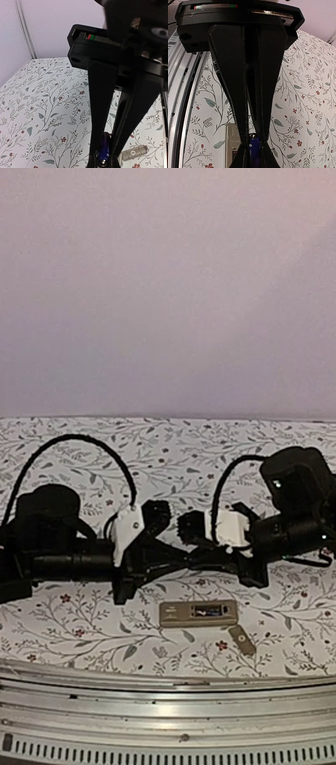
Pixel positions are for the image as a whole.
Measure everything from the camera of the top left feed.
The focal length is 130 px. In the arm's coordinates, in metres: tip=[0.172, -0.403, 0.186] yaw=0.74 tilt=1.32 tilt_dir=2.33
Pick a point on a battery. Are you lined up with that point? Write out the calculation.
Battery: pixel (102, 152)
Where the gripper would land if lowered vertically: (103, 160)
Gap right in the image ≈ 0.000 m
Gap up in the image ≈ 0.005 m
Image right, in the arm's axes = (cos(yaw), sin(yaw)) = (cos(0.74), sin(0.74)) = (0.738, 0.674)
Image up, in the arm's axes = (-sin(yaw), cos(yaw)) = (-0.674, 0.738)
Move = gap right × image right + gap up × image up = 0.000 × (0.738, 0.674) + 0.005 × (-0.674, 0.738) = (-0.003, 0.004) m
New position = tip + move = (0.172, -0.403) + (-0.003, 0.004) = (0.169, -0.399) m
Length of the move = √((-0.003)² + 0.004²) = 0.005 m
Lined up (within 0.02 m)? 0.005 < 0.02, so yes
